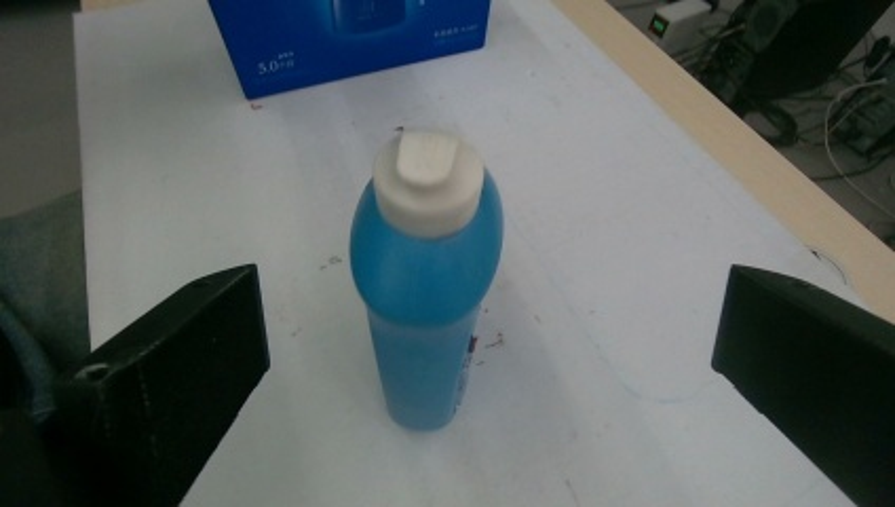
- To end up at the white cap seen at (429, 167), does the blue box seen at (302, 43) have to move farther from the camera or closer to it?
A: farther
B: closer
- B
- Tell me whether the white cap seen at (429, 167) needs to go down or up in the image to reach the blue box seen at (302, 43).
A: up
B: down
- A
- Estimate the width of the white cap seen at (429, 167): is it above 50 millimeters?
A: No
B: Yes
- A
- In the photo, compared with the bottle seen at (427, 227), is the blue box seen at (302, 43) down or up?
A: up
B: down
- A
